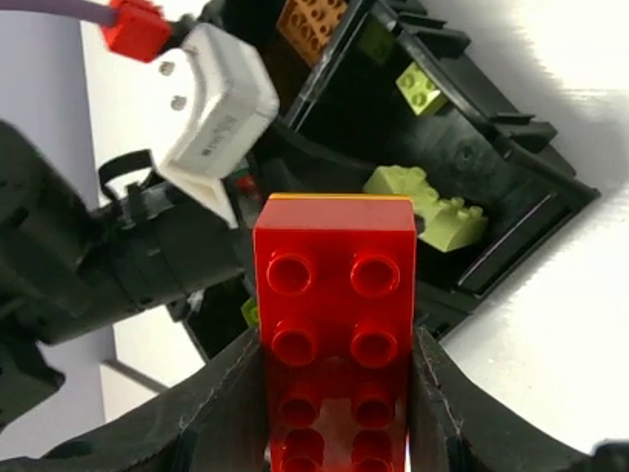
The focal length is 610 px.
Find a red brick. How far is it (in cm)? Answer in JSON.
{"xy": [336, 291], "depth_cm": 12.7}
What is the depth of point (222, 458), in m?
0.09
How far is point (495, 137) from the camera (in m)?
0.33
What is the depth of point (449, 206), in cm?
41.2
